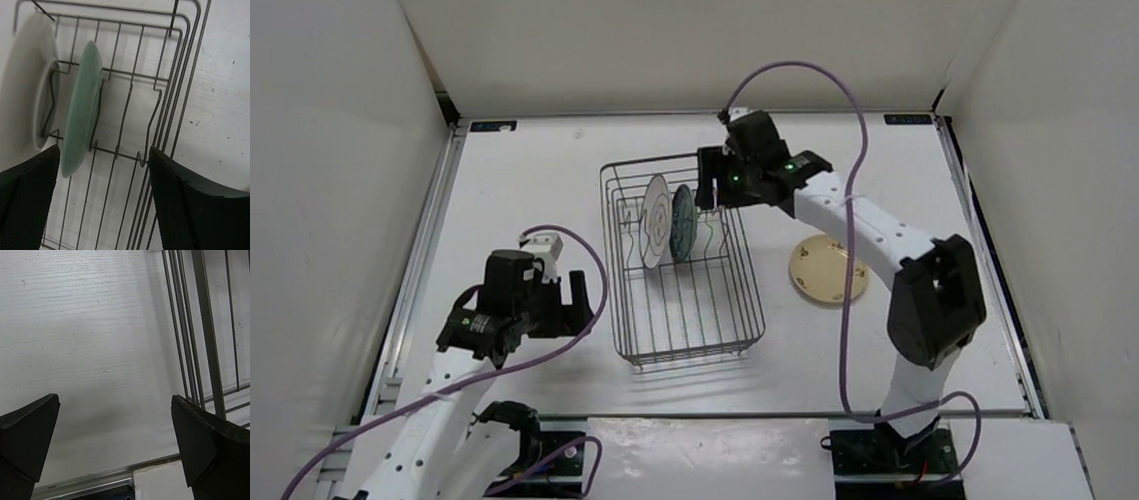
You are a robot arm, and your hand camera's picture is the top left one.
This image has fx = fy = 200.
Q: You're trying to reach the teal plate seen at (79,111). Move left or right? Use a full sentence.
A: Compared with the jaws, the teal plate seen at (79,111) is off to the left.
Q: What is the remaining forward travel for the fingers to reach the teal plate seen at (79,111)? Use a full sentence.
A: Along the tool axis, the teal plate seen at (79,111) sits beyond the tool tip by 43 mm.
